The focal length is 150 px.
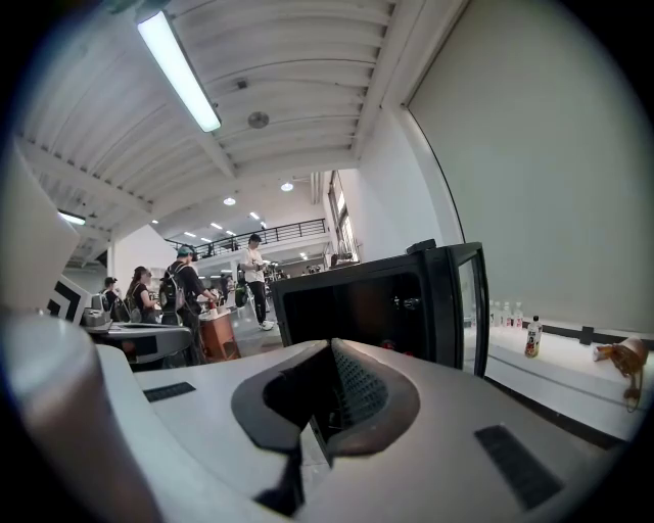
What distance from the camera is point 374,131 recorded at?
67.71 inches

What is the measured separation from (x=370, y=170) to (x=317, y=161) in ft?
3.05

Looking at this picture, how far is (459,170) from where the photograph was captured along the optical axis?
955 mm

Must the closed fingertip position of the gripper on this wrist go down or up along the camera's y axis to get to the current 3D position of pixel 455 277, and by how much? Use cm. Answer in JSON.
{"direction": "up", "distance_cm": 3.1}

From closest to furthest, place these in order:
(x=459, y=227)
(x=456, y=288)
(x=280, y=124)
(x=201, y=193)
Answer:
(x=456, y=288) < (x=459, y=227) < (x=280, y=124) < (x=201, y=193)

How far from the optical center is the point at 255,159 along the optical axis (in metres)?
2.19

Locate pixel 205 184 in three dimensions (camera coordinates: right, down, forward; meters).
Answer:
(-2.110, -1.354, 2.089)

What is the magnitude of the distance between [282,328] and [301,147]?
2.81 m

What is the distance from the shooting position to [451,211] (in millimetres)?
1110

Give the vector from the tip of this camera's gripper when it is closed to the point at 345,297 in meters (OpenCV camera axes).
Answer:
(0.087, 0.110, 0.605)

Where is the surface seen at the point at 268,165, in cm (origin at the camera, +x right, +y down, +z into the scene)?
(-100.8, -162.0, 224.8)

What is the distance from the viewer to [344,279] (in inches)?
13.64

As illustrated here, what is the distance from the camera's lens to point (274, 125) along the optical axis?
1.66m

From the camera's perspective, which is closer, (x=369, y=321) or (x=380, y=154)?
(x=369, y=321)

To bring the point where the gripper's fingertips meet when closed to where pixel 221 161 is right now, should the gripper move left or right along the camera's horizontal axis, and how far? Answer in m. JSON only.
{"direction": "left", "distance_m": 1.547}

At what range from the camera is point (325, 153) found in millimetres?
2399

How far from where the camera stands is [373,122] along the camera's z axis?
65.77 inches

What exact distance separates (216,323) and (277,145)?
279.7cm

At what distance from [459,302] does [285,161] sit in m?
2.89

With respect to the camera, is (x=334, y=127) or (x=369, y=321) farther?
(x=334, y=127)

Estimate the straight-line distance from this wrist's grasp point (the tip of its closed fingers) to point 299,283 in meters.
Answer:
0.29

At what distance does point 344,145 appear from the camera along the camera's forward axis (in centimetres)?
238.9

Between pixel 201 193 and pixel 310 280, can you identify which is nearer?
pixel 310 280

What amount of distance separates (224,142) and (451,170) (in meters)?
2.77

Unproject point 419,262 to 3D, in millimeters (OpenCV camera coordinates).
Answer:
(178, -2, 280)

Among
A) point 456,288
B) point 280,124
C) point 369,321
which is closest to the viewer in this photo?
point 456,288

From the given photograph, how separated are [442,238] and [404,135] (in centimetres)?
111.0
